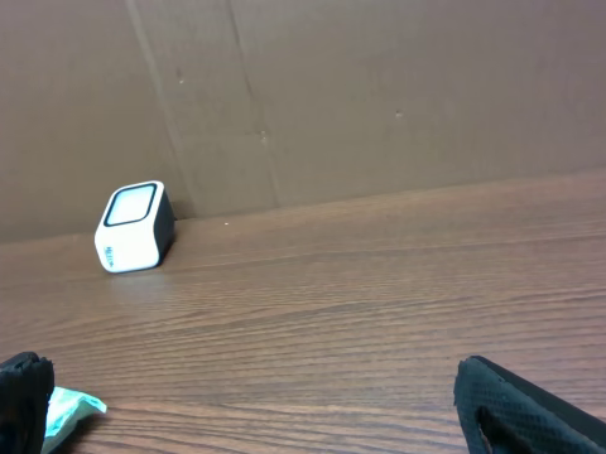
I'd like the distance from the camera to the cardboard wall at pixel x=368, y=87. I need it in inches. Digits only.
22.0

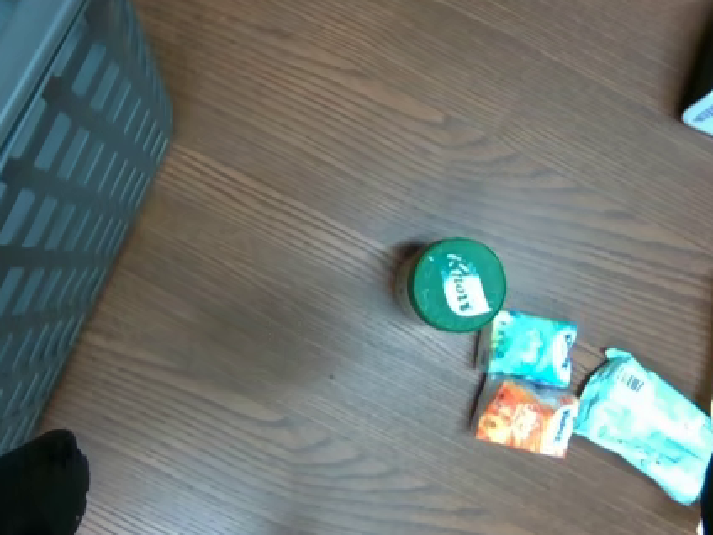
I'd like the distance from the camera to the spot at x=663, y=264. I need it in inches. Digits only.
18.5

